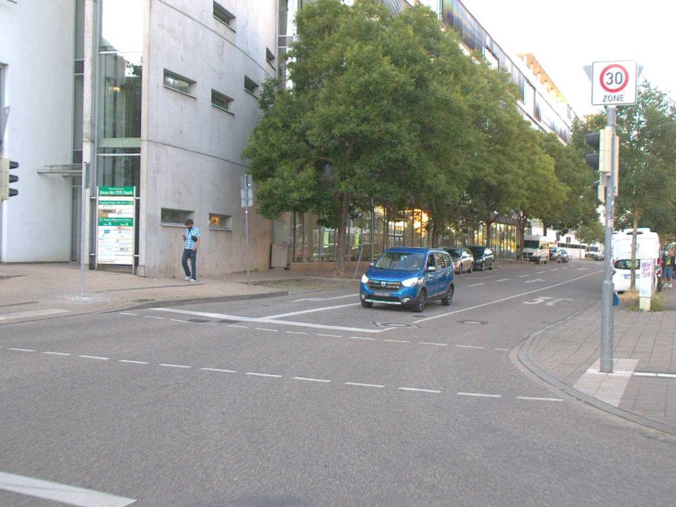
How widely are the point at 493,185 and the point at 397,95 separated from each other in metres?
13.4

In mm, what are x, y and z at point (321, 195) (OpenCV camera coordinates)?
(-648, -2112, 29166)

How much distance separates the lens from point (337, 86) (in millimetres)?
27542

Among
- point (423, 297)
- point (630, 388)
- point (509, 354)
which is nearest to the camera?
point (630, 388)

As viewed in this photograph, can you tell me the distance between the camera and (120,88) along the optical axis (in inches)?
1045

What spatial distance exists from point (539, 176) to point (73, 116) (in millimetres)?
34516

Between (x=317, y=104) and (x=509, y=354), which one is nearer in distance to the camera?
(x=509, y=354)

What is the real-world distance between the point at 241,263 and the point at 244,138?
4785 mm

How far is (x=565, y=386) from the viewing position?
9.58 m

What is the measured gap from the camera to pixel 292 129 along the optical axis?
28.4 metres

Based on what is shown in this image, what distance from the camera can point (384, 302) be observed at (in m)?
20.5

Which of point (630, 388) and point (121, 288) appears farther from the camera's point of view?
point (121, 288)

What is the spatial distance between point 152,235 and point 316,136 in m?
6.52

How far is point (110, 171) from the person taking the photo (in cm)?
2586

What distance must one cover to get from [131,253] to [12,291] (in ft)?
17.4

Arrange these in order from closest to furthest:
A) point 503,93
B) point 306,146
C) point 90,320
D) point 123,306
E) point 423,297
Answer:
point 90,320 → point 123,306 → point 423,297 → point 306,146 → point 503,93

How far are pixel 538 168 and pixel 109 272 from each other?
34.6m

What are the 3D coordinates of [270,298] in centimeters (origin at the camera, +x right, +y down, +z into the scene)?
(-210, 132, 2358)

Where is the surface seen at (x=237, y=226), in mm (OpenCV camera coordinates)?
(-3987, -1006, 29984)

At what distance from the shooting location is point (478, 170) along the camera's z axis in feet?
127

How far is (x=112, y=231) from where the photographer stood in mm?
24305

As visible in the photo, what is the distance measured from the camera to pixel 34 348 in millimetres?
11776

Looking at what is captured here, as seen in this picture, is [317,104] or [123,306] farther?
[317,104]
